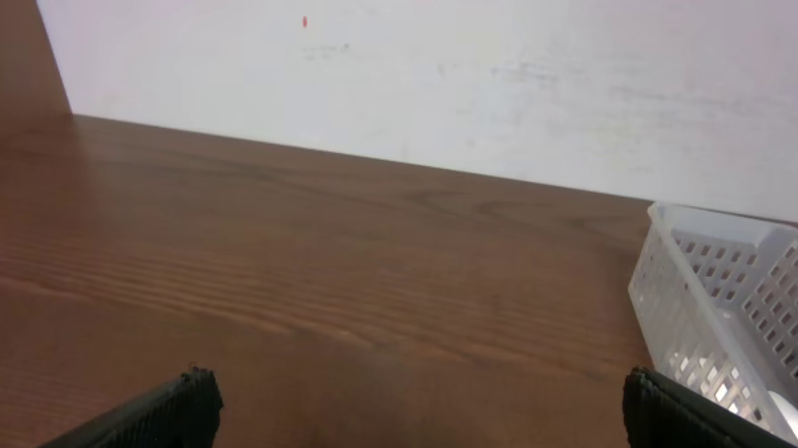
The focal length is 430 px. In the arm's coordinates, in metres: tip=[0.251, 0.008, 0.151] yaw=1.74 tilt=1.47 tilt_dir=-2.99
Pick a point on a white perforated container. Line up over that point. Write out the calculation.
White perforated container: at (734, 294)
Going straight down, the gripper lands: below the image
Gap right in the image ≈ 0.325 m
Gap up in the image ≈ 0.257 m
Image right, in the arm's axes = (cos(yaw), sin(yaw)) = (cos(1.74), sin(1.74)) = (-0.168, 0.986)
Image up, in the arm's axes = (-sin(yaw), cos(yaw)) = (-0.986, -0.168)
Move = gap right × image right + gap up × image up = 0.325 × (-0.168, 0.986) + 0.257 × (-0.986, -0.168) = (-0.308, 0.277) m
Goal = tip + move = (0.251, 0.008) + (-0.308, 0.277) = (-0.057, 0.285) m
Distance to move = √((-0.308)² + 0.277²) = 0.414 m
Already lined up (within 0.02 m)? 0.414 ≥ 0.02, so no
